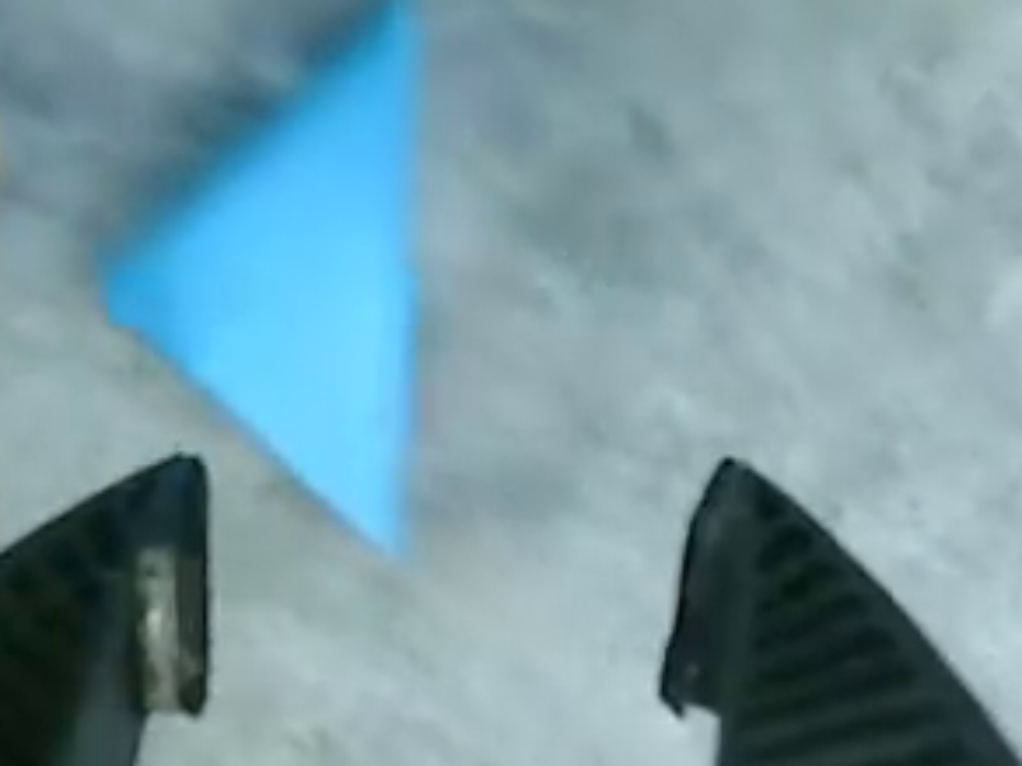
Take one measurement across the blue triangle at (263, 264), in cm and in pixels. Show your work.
Physical size ≈ 2.4 cm
Opposite edges: (103, 262), (414, 267)
Size in pixels = √((414 − 103)² + (267 − 262)²) = 311 px
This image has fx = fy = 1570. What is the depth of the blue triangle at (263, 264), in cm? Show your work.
Distance from the camera = focal length × physical size ÷ size in pixels = 1570 × 2.4 ÷ 311 = 12.1 cm
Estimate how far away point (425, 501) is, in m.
0.142
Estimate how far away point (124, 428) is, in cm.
14.0
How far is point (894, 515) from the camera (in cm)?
14.1
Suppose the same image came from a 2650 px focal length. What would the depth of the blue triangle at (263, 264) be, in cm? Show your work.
Distance from the camera = focal length × physical size ÷ size in pixels = 2650 × 2.4 ÷ 311 = 20.5 cm
